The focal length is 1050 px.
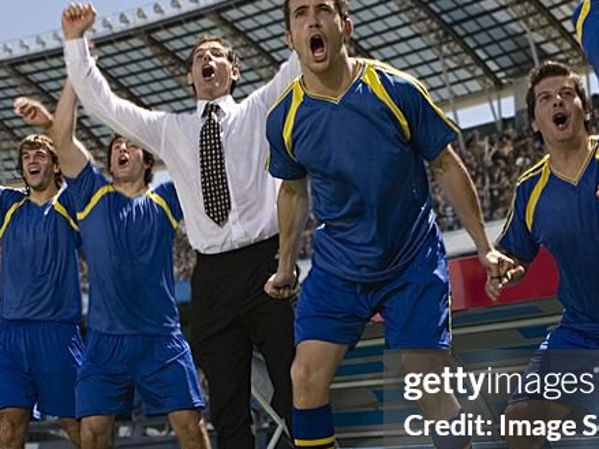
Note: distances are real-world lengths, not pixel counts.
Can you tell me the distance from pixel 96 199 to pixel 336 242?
247cm

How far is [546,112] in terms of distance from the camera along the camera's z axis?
4876 mm

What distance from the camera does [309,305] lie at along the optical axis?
4.36 meters

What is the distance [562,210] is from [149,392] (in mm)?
2697

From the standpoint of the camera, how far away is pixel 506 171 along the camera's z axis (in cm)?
3129

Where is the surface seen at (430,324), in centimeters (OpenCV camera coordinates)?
(53, 40, 425)

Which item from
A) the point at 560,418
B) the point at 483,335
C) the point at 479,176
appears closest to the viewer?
the point at 560,418

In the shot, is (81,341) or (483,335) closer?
(81,341)

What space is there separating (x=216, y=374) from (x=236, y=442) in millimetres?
378

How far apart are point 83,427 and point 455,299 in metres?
5.31

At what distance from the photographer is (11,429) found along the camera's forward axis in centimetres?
669

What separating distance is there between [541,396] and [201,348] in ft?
6.34

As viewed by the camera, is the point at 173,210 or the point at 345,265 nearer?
the point at 345,265

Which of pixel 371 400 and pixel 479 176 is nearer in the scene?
pixel 371 400

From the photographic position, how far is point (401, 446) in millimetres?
5338

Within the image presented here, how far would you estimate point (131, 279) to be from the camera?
616 centimetres

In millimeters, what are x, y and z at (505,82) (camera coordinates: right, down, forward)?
(6664, -4598, 34549)

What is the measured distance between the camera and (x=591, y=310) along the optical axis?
4.65 metres

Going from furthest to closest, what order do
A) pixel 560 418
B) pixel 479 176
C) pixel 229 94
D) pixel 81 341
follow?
pixel 479 176
pixel 81 341
pixel 229 94
pixel 560 418

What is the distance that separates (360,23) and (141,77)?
26.8 feet

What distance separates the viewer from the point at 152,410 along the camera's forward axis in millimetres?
6110

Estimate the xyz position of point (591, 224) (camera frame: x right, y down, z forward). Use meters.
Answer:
(1.27, 0.00, 4.64)

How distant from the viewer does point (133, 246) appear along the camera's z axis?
626cm
